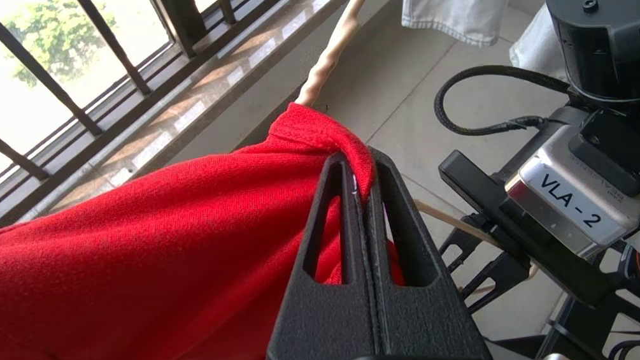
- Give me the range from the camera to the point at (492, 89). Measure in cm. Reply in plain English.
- The point at (492, 89) has a depth from the camera of 124.7 cm.
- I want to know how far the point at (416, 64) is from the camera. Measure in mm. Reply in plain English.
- The point at (416, 64) lies at roughly 1329 mm from the camera.
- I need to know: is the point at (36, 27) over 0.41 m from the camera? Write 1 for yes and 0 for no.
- 1
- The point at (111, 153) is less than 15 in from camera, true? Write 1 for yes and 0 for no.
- 0
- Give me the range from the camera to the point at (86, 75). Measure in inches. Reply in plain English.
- Measured from the camera, the point at (86, 75) is 32.2 in away.
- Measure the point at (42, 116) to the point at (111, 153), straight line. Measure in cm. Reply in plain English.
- From the point at (42, 116) to the point at (111, 153) it is 14.5 cm.
